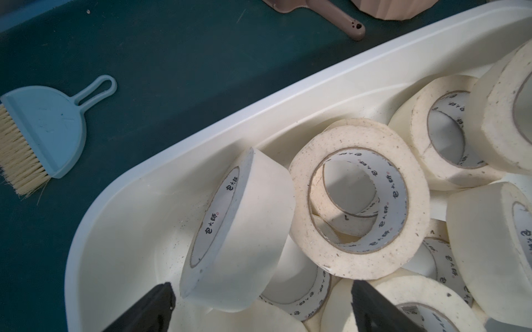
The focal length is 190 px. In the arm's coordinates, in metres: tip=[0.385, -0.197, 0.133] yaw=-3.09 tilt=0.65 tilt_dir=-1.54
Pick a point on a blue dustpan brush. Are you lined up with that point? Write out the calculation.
Blue dustpan brush: at (43, 128)
Spot straight below the gripper: (263, 270)
Offset right in the image: about -0.262 m
Offset up in the image: about 0.125 m
Image right, in the arm's axes = (cos(yaw), sin(yaw)) = (cos(-3.09), sin(-3.09)) = (-0.999, -0.052)
Image up, in the arm's axes = (-sin(yaw), cos(yaw)) = (0.052, -0.999)
Move = offset right * image right + offset up * image up = -0.262 * (-0.999, -0.052) + 0.125 * (0.052, -0.999) = (0.268, -0.111) m
New position = tip + move = (0.385, -0.197) + (0.268, -0.111) = (0.653, -0.308) m
Length of the move = sqrt(0.268^2 + (-0.111)^2) = 0.290 m
Lined up (within 0.02 m)? 0.290 >= 0.02, so no
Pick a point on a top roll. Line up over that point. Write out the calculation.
Top roll: at (442, 96)
Spot straight below the gripper: (263, 270)
Offset right in the image: about 0.194 m
Offset up in the image: about 0.144 m
Image right, in the arm's axes = (cos(yaw), sin(yaw)) = (cos(-3.09), sin(-3.09)) = (-0.999, -0.052)
Image up, in the arm's axes = (-sin(yaw), cos(yaw)) = (0.052, -0.999)
Move = offset right * image right + offset up * image up = 0.194 * (-0.999, -0.052) + 0.144 * (0.052, -0.999) = (-0.186, -0.154) m
New position = tip + move = (0.385, -0.197) + (-0.186, -0.154) = (0.199, -0.351) m
Length of the move = sqrt((-0.186)^2 + (-0.154)^2) = 0.241 m
Lined up before the move (within 0.02 m)? 0.241 >= 0.02, so no
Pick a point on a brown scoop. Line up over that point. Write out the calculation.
Brown scoop: at (350, 25)
Spot straight below the gripper: (263, 270)
Offset right in the image: about 0.116 m
Offset up in the image: about 0.255 m
Image right, in the arm's axes = (cos(yaw), sin(yaw)) = (cos(-3.09), sin(-3.09)) = (-0.999, -0.052)
Image up, in the arm's axes = (-sin(yaw), cos(yaw)) = (0.052, -0.999)
Move = offset right * image right + offset up * image up = 0.116 * (-0.999, -0.052) + 0.255 * (0.052, -0.999) = (-0.103, -0.261) m
New position = tip + move = (0.385, -0.197) + (-0.103, -0.261) = (0.282, -0.458) m
Length of the move = sqrt((-0.103)^2 + (-0.261)^2) = 0.281 m
Lined up before the move (within 0.02 m)? 0.281 >= 0.02, so no
